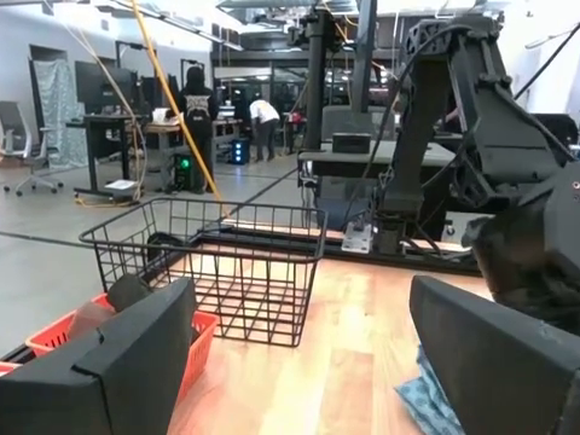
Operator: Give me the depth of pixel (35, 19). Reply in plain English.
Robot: It's roughly 4.89 m from the lens.
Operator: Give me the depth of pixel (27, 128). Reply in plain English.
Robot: It's roughly 4.60 m from the lens.
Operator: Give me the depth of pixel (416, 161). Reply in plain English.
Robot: It's roughly 0.64 m from the lens.
